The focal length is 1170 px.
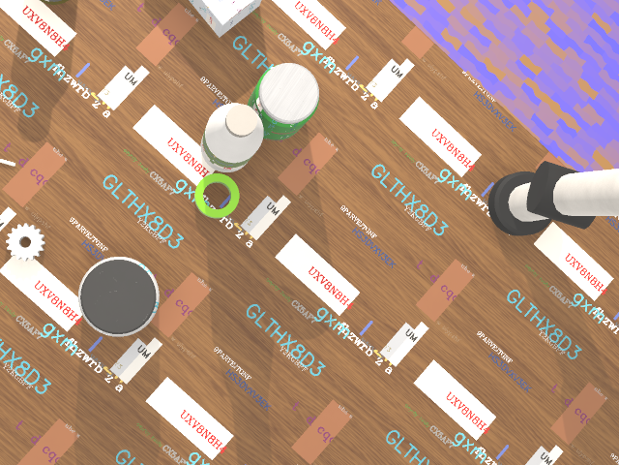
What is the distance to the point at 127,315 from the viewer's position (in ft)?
4.003

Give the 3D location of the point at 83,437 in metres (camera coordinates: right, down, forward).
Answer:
(-0.254, 0.230, 1.324)

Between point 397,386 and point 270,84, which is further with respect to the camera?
point 397,386

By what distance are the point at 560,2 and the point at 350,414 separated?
1234mm

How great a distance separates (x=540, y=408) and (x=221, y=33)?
579 mm

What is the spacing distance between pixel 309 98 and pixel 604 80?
1245mm

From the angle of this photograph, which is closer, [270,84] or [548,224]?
[270,84]

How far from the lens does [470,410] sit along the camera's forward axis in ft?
4.540

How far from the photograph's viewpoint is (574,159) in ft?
7.533

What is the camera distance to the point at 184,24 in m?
1.357

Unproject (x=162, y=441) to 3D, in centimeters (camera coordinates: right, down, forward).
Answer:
(-16.7, 23.7, 133.5)

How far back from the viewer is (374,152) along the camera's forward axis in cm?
138.1

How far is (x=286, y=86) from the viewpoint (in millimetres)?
1219

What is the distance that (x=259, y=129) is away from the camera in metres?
1.209

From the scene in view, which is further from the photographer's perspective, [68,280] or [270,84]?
[68,280]

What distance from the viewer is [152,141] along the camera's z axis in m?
1.347

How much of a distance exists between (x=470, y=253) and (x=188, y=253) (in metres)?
0.334

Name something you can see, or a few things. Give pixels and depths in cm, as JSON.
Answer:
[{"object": "gear", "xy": [17, 238], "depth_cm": 130.7}, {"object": "bottle", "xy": [231, 137], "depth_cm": 116.0}, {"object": "jar", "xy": [118, 296], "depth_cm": 122.0}]
